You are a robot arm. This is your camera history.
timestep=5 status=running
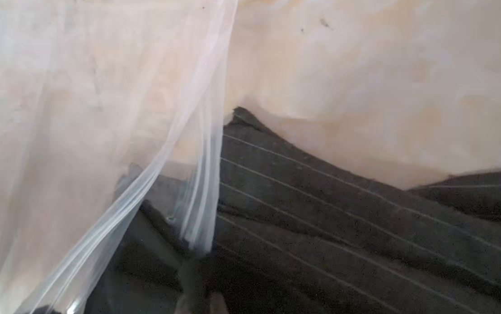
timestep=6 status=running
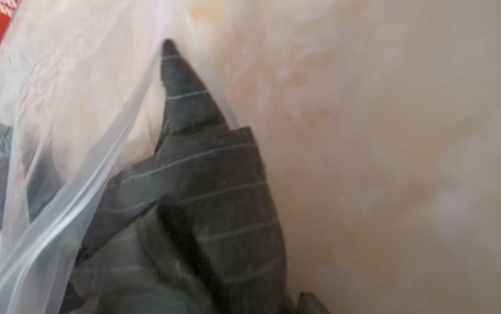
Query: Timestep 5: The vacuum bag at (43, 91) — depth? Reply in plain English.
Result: From the lens, the vacuum bag at (43, 91) is about 21.8 cm away.
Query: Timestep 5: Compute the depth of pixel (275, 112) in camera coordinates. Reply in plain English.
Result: Pixel (275, 112) lies at roughly 17.2 cm from the camera.
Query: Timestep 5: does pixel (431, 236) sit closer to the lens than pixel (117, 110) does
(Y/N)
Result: Y.
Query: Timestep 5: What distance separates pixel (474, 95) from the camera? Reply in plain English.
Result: From where the picture was taken, pixel (474, 95) is about 15.2 cm away.
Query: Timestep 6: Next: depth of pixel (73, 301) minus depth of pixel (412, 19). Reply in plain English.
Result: Relative to the camera, pixel (73, 301) is deeper than pixel (412, 19) by 3.3 cm.
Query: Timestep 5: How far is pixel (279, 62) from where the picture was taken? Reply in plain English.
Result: Seen from the camera, pixel (279, 62) lies at a depth of 17.4 cm.
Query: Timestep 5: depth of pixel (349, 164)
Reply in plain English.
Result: The depth of pixel (349, 164) is 16.1 cm.
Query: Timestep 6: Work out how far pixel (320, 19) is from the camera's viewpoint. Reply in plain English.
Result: The camera is separated from pixel (320, 19) by 13.5 cm.
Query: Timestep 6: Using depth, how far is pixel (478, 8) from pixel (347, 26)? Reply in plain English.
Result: The segment joining pixel (478, 8) and pixel (347, 26) has a length of 3.9 cm.
